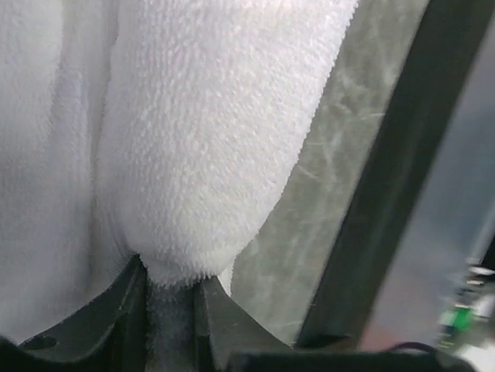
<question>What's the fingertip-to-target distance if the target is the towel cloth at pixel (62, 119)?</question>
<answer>63 mm</answer>
